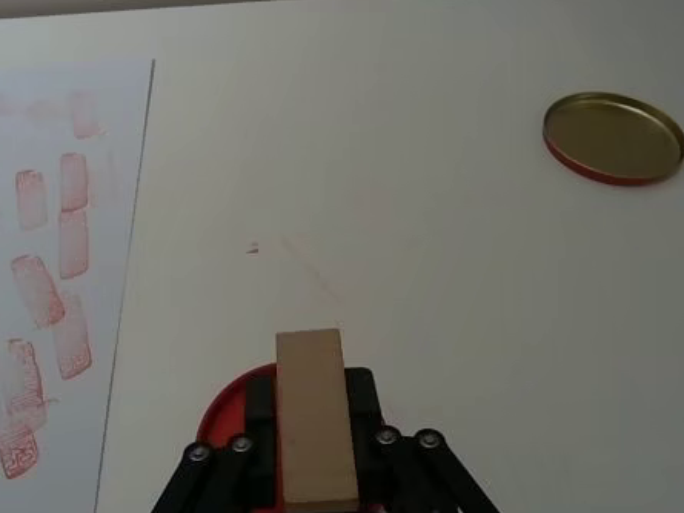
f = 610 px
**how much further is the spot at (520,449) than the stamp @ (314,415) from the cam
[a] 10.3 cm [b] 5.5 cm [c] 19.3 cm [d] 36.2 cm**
b

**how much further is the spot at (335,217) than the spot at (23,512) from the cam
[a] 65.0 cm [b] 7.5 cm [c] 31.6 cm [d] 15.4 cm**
b

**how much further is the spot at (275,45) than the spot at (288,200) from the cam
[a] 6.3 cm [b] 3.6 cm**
a

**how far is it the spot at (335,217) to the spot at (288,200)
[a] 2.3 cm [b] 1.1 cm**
a

